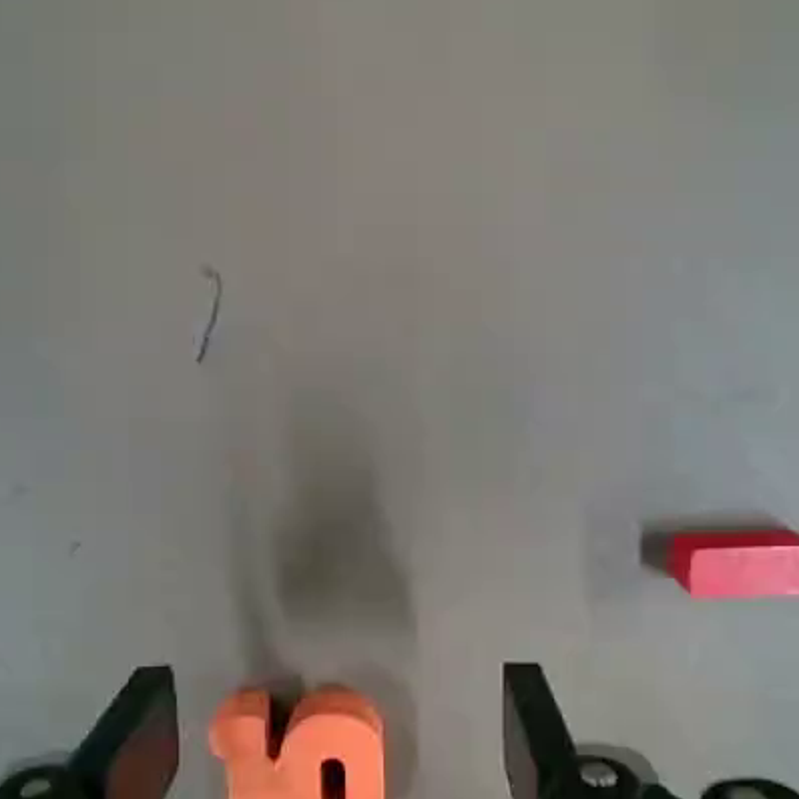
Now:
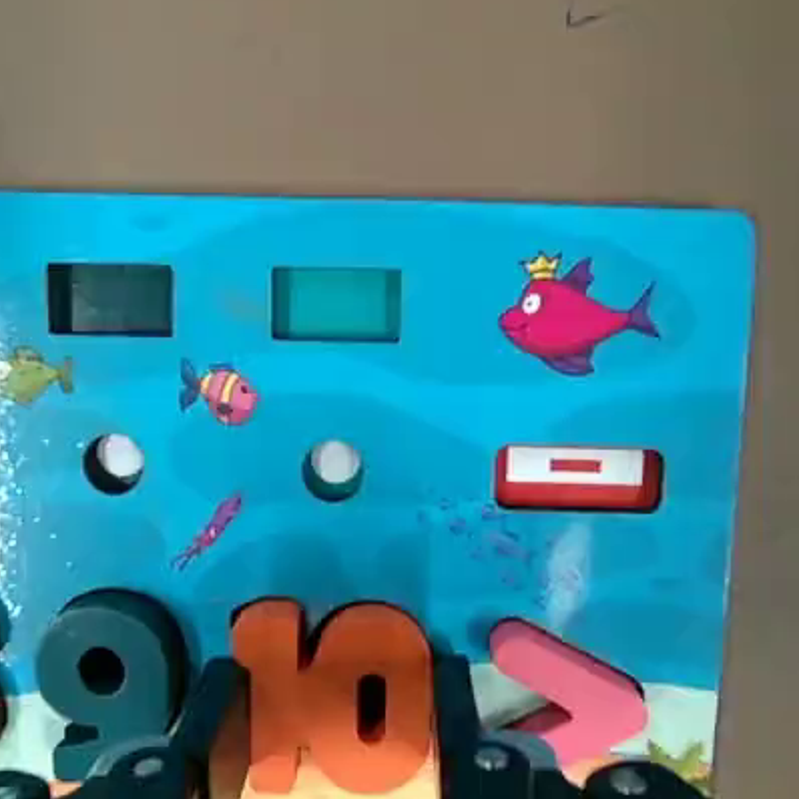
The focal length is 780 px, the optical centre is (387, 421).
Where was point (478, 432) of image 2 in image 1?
out of view
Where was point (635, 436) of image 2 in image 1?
out of view
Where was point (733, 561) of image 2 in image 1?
out of view
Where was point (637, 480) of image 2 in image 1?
out of view
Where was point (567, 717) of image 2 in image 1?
out of view
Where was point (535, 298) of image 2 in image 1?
out of view
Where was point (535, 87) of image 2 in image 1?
out of view
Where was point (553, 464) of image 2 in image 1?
out of view
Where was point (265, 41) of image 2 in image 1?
out of view
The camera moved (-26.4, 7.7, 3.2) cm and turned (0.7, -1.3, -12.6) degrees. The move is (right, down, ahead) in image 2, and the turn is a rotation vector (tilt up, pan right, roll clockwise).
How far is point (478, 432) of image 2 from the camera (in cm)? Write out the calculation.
Match in image 1: out of view, so can't triangulate
Depth by eye ≈ 15.6 cm
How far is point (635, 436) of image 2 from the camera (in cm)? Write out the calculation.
Match in image 1: out of view, so can't triangulate
Depth by eye ≈ 15.5 cm
